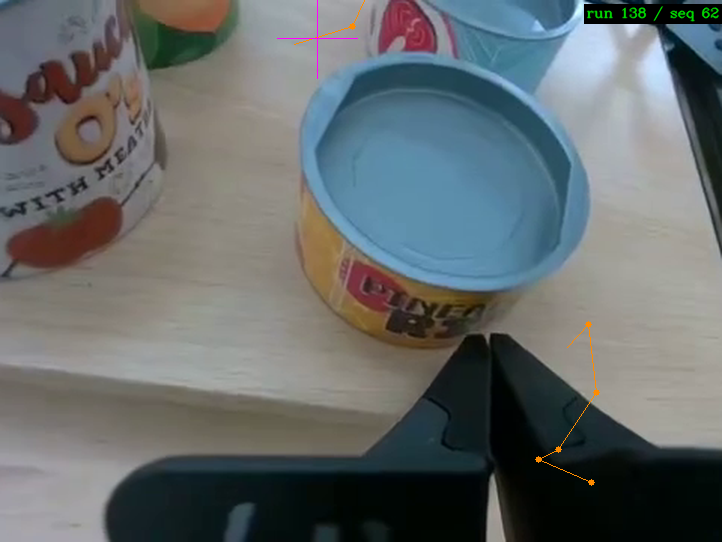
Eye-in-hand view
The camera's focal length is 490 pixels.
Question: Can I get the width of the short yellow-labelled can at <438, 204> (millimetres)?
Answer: 70

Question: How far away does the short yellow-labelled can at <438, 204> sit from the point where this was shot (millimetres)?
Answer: 108

